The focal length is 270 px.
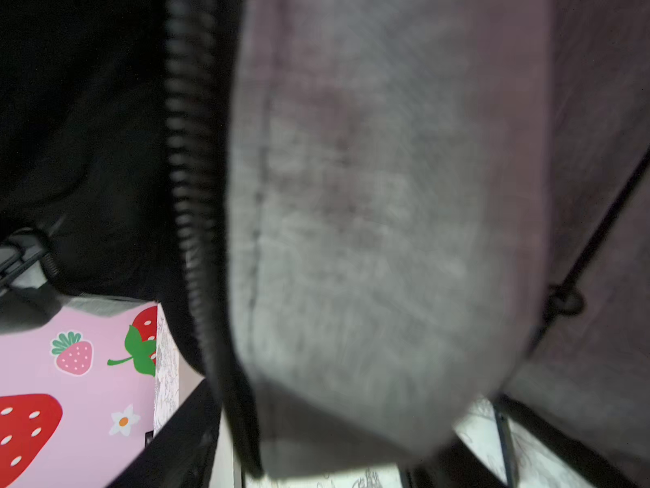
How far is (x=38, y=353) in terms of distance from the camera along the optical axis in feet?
1.769

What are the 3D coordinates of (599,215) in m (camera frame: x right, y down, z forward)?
(0.074, -0.007, 0.080)

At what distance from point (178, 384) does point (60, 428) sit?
0.348 m

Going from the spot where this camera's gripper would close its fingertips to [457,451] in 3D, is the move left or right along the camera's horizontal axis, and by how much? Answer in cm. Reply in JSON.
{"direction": "right", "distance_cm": 3.9}

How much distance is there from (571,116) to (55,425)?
891 mm

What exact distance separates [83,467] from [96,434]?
5.9cm

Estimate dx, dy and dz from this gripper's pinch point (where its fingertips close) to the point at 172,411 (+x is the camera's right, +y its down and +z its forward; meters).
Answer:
(-0.278, 0.241, 0.397)

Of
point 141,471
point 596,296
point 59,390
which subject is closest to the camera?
point 141,471

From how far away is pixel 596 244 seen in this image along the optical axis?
8.0 centimetres

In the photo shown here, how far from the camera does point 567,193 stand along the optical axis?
85 millimetres

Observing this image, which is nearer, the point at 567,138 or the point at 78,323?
the point at 567,138

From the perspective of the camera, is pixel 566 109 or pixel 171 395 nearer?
pixel 566 109

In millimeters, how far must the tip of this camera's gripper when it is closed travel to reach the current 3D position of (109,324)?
756

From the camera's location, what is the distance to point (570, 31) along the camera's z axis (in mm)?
83

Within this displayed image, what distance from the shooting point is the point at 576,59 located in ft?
0.270

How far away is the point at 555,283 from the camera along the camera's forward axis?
0.086 meters

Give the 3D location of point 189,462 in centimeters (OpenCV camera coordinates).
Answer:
(-3.7, 5.5, 7.2)

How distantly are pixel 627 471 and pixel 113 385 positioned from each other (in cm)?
84.1

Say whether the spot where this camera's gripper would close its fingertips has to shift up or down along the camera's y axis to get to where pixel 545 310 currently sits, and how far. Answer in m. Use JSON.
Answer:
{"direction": "up", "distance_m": 0.031}

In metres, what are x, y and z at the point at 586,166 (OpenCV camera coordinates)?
(0.073, -0.020, 0.082)

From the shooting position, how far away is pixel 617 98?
0.253ft

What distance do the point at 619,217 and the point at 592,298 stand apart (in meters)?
0.021

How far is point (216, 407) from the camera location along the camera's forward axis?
0.278 feet

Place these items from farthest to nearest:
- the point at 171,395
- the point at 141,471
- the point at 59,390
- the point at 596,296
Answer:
the point at 59,390 > the point at 171,395 > the point at 596,296 > the point at 141,471

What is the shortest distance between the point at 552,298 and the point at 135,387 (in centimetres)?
84.5

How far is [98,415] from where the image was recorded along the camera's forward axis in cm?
59.6

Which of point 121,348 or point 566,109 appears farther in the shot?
point 121,348
